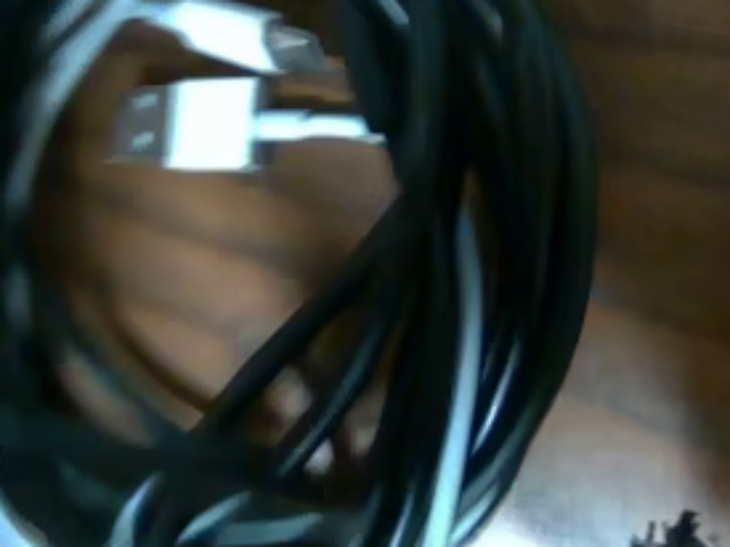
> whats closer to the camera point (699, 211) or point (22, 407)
point (699, 211)
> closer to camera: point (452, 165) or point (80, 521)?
point (452, 165)
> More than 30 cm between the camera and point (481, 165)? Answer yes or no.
no
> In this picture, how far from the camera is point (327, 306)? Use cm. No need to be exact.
13
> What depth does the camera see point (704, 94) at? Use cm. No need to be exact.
11
